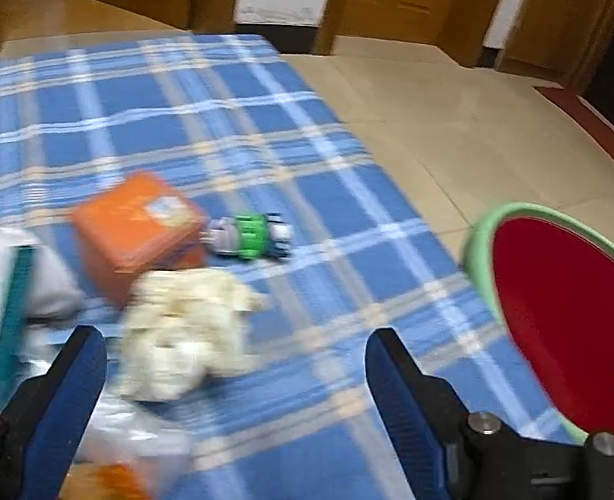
Estimate how far from the lens the orange box at (140, 237) is.
0.171 m
Tell me the distance from the viewpoint to point (212, 473).
0.167 m
I'd like the distance from the camera to the crumpled yellowish paper wad at (184, 333).
0.144 m
How far is point (401, 486) from me, looking through this camera?
0.182 m
the depth at the blue plaid table at (262, 141)?
0.312 m
How far away does point (417, 47) sit from the point where this was shot?
2.118 m
